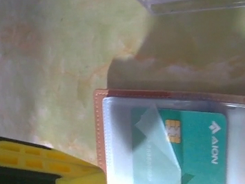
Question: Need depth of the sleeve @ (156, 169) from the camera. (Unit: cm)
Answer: 14.4 cm.

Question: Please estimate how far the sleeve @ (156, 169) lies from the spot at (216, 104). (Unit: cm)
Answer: 5.0 cm.

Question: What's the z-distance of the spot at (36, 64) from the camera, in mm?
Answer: 242 mm.

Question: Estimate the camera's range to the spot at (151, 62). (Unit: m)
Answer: 0.150 m.

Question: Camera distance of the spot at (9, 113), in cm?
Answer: 29.6 cm.

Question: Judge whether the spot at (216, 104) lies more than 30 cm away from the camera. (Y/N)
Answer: N.

